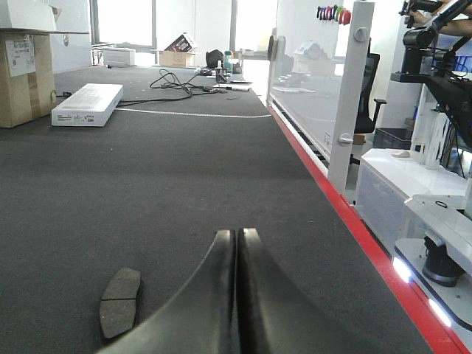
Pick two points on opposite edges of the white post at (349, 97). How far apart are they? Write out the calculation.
Real size ≈ 4.3 cm
Opposite edges: (339, 96), (359, 99)
Size in the image = √((359 - 339)² + (99 - 96)²) = 20 px
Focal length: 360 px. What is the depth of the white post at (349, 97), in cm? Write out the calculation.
Distance from the camera = focal length · real size / size in the image = 360 · 4.3 / 20 = 77.4 cm
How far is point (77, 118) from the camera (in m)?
1.049
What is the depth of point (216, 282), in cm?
8.7
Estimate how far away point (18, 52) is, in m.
0.989
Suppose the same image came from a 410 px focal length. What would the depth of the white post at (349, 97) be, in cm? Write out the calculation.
Distance from the camera = focal length · real size / size in the image = 410 · 4.3 / 20 = 88.2 cm
